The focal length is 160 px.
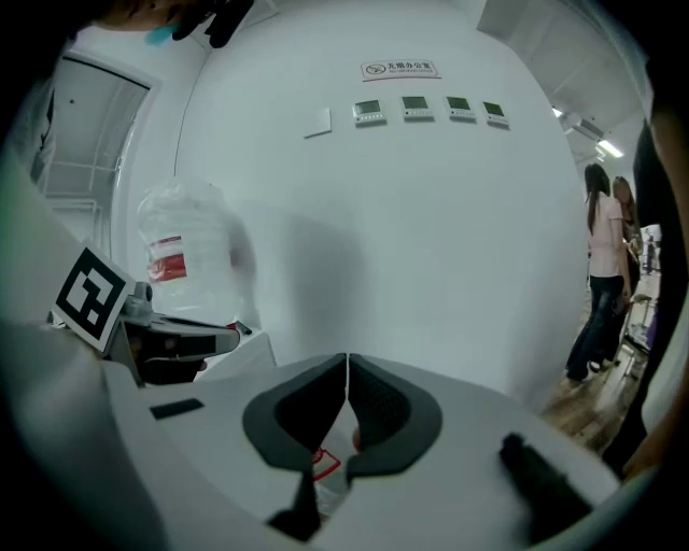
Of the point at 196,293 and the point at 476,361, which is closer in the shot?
the point at 196,293

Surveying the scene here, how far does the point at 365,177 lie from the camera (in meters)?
0.384

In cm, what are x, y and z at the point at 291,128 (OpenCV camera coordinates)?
(-17.3, -46.4, 39.9)

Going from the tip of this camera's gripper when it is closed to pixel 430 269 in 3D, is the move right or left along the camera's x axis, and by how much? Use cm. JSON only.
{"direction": "right", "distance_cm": 22.1}

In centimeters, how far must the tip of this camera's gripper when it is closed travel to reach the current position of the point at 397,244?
34.3

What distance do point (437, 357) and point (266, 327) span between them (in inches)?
21.95

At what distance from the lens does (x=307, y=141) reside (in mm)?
398

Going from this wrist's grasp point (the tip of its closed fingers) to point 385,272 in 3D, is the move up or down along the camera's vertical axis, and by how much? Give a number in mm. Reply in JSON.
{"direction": "up", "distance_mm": 57}

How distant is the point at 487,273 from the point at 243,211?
2.477 ft

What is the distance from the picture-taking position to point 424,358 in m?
0.420

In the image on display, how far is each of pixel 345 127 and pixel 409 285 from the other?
48.0 centimetres

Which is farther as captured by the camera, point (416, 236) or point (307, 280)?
point (307, 280)

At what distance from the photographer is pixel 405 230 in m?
0.385

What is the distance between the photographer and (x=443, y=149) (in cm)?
33.0

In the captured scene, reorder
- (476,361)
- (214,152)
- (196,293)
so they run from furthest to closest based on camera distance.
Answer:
(214,152), (476,361), (196,293)

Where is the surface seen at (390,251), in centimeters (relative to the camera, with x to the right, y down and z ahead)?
(11.2, -5.8, 40.0)

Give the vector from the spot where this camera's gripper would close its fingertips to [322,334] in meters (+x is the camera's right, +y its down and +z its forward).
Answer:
(-0.064, 0.128, 0.367)

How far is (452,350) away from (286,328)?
0.514 meters

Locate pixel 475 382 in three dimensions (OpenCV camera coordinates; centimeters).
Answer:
(42.8, 35.9, 39.3)

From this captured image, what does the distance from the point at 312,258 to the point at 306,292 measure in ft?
0.327

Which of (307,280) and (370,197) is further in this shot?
(307,280)

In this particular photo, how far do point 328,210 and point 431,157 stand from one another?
1.010 feet

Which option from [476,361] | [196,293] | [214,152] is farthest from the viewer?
[214,152]

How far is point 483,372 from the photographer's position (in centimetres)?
38.4

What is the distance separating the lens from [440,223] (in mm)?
364

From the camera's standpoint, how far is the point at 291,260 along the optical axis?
0.460 m

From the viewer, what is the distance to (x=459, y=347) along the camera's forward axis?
0.394 metres
